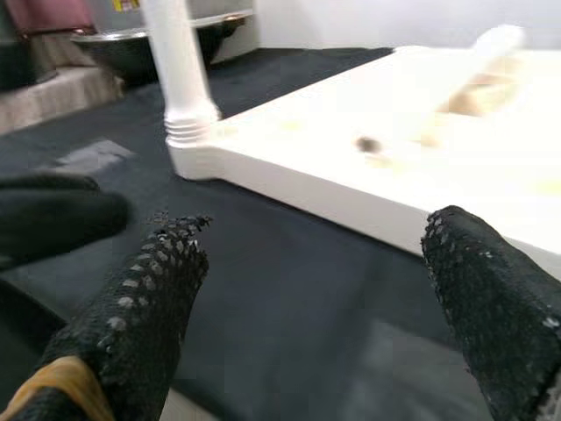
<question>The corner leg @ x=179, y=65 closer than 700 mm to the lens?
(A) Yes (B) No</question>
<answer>(A) Yes</answer>
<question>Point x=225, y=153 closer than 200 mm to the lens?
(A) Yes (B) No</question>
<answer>(B) No</answer>
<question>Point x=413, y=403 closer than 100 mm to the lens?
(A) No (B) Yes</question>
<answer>(A) No</answer>
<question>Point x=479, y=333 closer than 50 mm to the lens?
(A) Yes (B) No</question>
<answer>(B) No</answer>
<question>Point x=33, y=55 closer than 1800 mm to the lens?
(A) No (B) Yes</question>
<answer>(B) Yes</answer>
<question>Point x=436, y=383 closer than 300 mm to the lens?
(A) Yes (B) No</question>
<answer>(A) Yes</answer>
